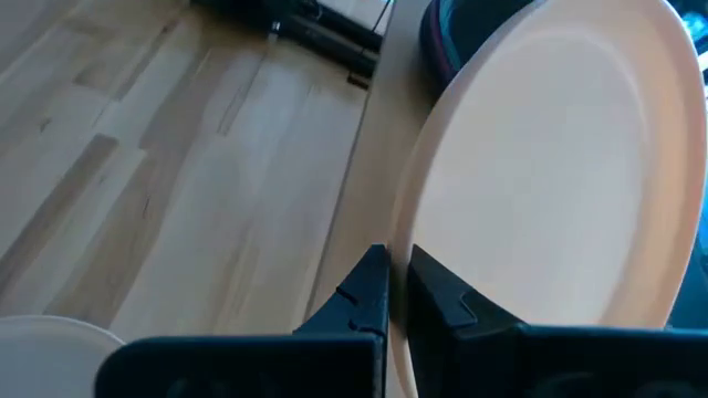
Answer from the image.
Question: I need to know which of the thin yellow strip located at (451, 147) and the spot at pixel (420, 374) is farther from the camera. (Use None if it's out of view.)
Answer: None

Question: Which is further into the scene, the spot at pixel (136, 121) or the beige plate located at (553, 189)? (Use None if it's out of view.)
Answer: spot at pixel (136, 121)

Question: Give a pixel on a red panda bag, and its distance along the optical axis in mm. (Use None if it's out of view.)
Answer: None

